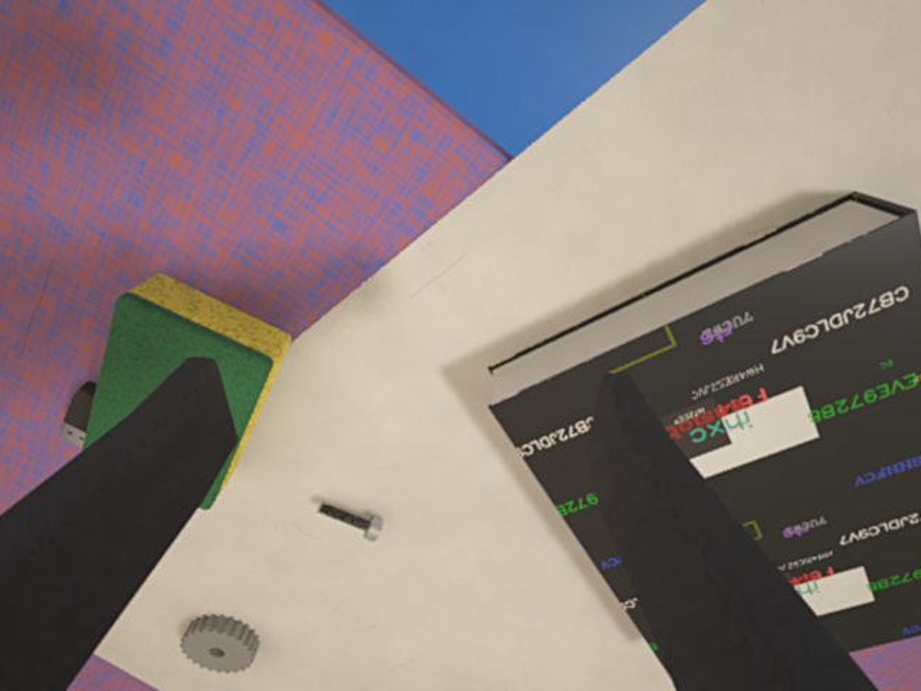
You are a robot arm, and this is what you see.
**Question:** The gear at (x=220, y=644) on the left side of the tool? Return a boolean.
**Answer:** true

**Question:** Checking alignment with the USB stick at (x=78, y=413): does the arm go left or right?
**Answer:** left

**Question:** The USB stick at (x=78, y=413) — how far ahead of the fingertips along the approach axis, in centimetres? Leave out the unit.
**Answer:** 8.2

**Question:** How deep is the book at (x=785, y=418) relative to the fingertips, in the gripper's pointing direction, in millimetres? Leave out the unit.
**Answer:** 56

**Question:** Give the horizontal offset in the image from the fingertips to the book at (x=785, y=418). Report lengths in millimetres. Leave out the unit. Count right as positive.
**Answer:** 124

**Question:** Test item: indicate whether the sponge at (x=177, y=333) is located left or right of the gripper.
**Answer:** left

